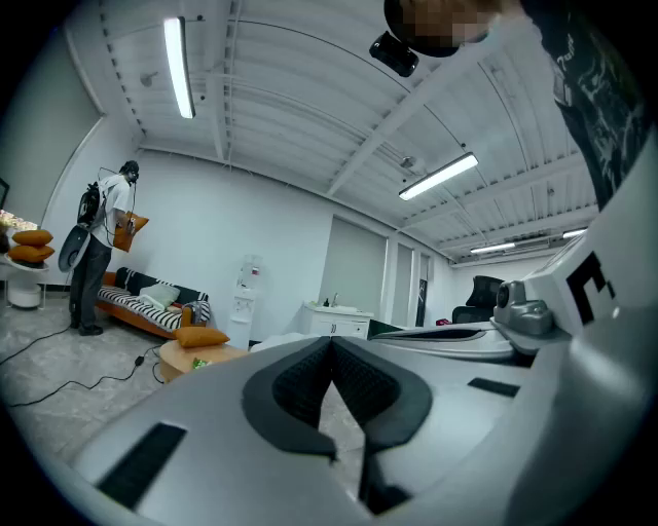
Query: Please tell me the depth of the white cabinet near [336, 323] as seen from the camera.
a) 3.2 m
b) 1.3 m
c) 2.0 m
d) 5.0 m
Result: c
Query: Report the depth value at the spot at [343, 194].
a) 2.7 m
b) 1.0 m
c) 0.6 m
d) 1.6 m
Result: a
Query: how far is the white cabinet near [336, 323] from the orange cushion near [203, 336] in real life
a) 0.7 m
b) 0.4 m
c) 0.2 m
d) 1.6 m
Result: d
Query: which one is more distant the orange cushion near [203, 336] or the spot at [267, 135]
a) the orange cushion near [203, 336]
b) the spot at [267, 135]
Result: b
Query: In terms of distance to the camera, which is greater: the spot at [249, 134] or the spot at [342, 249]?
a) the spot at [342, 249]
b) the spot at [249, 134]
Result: a
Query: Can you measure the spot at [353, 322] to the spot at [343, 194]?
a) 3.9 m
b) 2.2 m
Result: b
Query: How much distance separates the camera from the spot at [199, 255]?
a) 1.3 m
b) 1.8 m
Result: b
